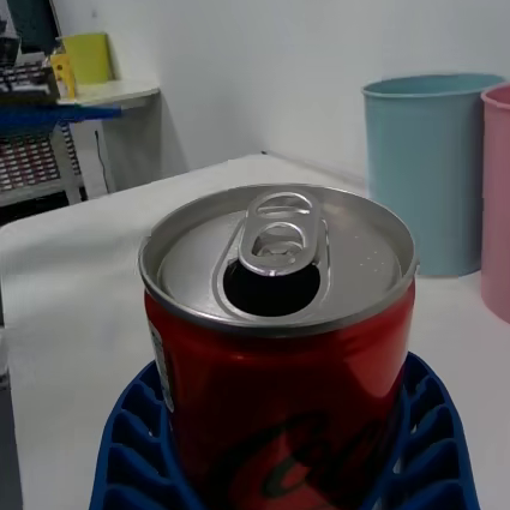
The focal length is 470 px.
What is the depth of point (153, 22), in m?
1.61
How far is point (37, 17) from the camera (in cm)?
348.3
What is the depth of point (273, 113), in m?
1.09
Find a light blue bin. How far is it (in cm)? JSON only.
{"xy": [424, 151], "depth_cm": 50.9}
